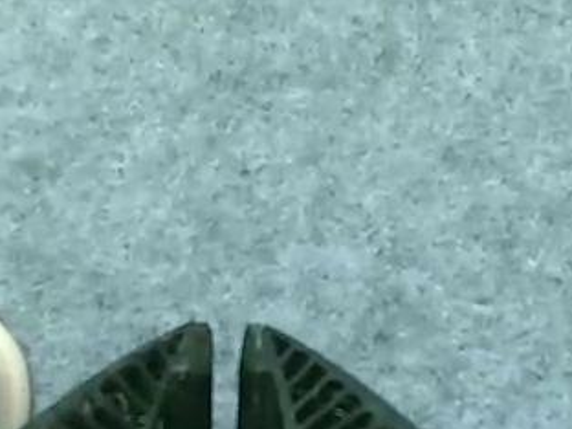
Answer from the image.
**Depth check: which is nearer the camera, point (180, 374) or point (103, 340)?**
point (180, 374)

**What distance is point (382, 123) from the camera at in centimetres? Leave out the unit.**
15.0

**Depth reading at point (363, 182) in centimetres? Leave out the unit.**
14.8

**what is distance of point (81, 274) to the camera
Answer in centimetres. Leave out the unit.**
13.7

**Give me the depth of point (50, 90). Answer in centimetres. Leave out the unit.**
14.0

